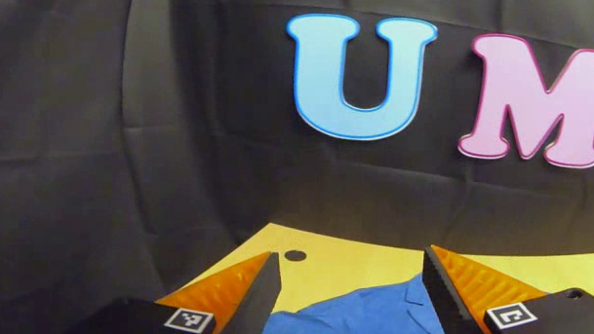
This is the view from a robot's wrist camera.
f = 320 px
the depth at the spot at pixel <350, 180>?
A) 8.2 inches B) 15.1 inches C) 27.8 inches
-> C)
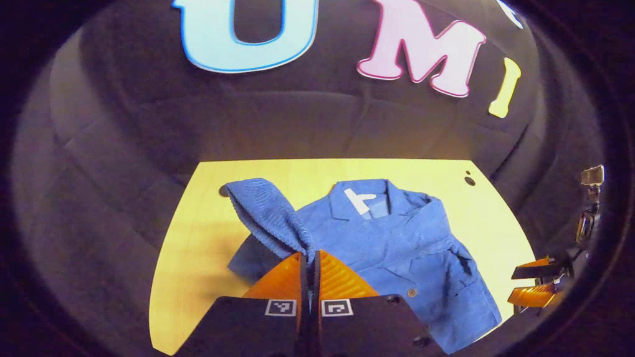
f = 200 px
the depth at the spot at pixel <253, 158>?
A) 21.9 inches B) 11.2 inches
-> A)
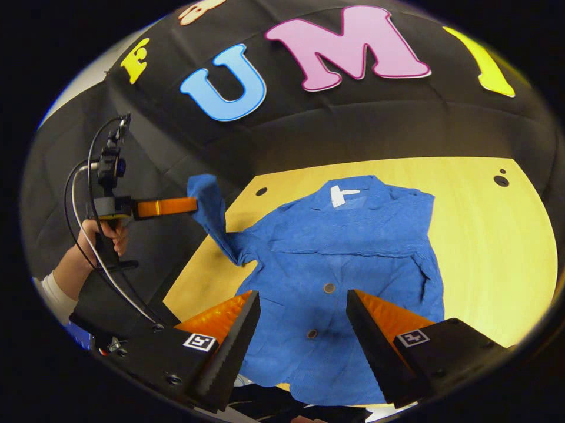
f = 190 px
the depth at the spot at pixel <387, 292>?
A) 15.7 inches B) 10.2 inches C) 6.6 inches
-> B)
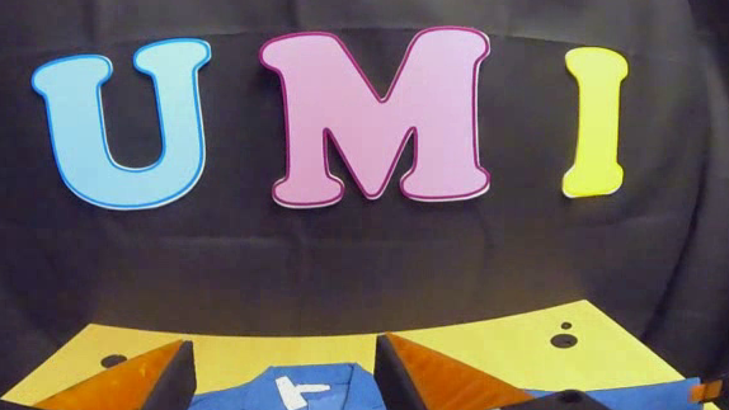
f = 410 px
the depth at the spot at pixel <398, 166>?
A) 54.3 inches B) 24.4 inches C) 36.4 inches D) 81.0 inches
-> B)
